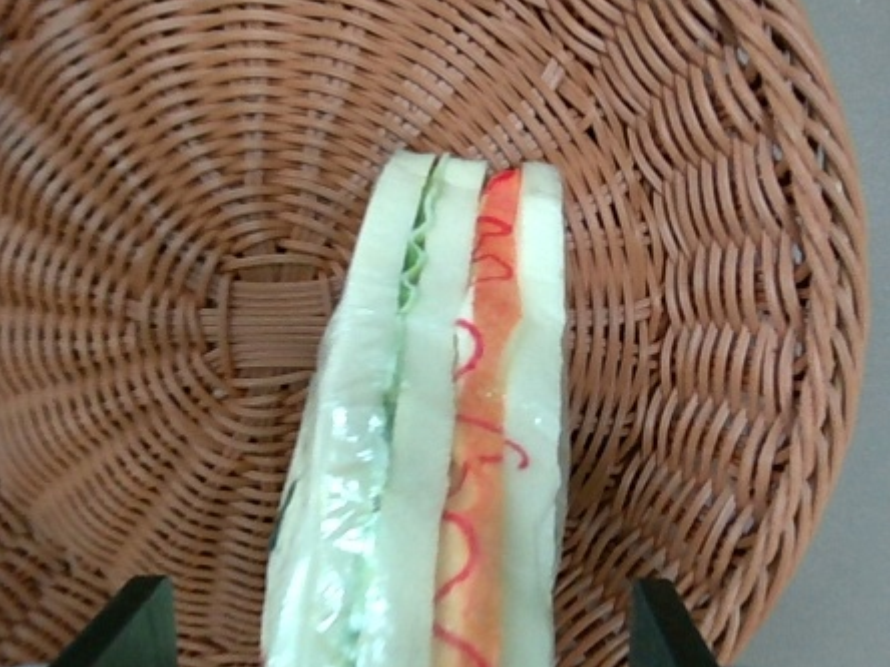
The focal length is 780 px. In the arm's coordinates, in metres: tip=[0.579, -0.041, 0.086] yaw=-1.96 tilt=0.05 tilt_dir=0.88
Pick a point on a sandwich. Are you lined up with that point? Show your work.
Sandwich: at (443, 449)
Spot straight below the gripper: (408, 589)
Gap right in the image ≈ 0.008 m
Gap up in the image ≈ 0.033 m
Image right, in the arm's axes = (cos(yaw), sin(yaw)) = (cos(-1.96), sin(-1.96)) = (-0.379, -0.925)
Image up, in the arm's axes = (-sin(yaw), cos(yaw)) = (0.925, -0.379)
Move = gap right × image right + gap up × image up = 0.008 × (-0.379, -0.925) + 0.033 × (0.925, -0.379) = (0.027, -0.020) m
Goal = tip + move = (0.579, -0.041) + (0.027, -0.020) = (0.606, -0.061) m
Length of the move = √(0.027² + (-0.020)²) = 0.034 m
Lined up (within 0.02 m)? 0.034 ≥ 0.02, so no
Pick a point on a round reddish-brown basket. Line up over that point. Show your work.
Round reddish-brown basket: at (61, 251)
Spot straight below the gripper: (408, 589)
Gap right in the image ≈ -0.104 m
Gap up in the image ≈ 0.070 m
Image right, in the arm's axes = (cos(yaw), sin(yaw)) = (cos(-1.96), sin(-1.96)) = (-0.379, -0.925)
Image up, in the arm's axes = (-sin(yaw), cos(yaw)) = (0.925, -0.379)
Move = gap right × image right + gap up × image up = -0.104 × (-0.379, -0.925) + 0.070 × (0.925, -0.379) = (0.104, 0.070) m
Goal = tip + move = (0.579, -0.041) + (0.104, 0.070) = (0.683, 0.029) m
Length of the move = √(0.104² + 0.070²) = 0.125 m
Lined up to begin with (within 0.02 m)? 0.125 ≥ 0.02, so no
